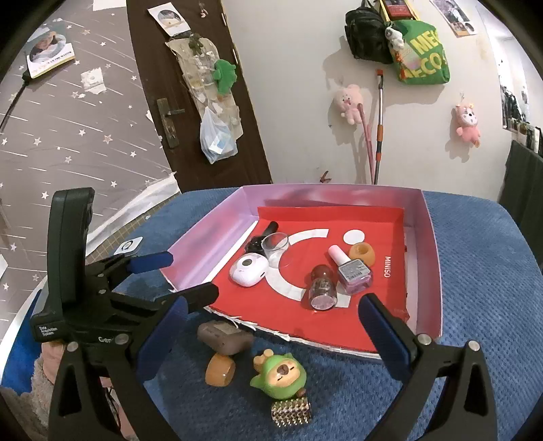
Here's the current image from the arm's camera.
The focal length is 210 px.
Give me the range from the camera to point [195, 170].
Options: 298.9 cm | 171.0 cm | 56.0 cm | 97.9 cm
97.9 cm
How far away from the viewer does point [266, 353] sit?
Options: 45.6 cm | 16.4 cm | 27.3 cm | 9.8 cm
16.4 cm
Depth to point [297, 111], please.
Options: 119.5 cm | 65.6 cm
119.5 cm
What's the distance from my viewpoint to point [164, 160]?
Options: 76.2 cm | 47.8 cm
76.2 cm
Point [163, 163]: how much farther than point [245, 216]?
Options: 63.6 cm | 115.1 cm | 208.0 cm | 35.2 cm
35.2 cm
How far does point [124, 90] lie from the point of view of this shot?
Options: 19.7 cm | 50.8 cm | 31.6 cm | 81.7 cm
50.8 cm
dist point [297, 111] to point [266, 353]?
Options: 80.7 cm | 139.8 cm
139.8 cm
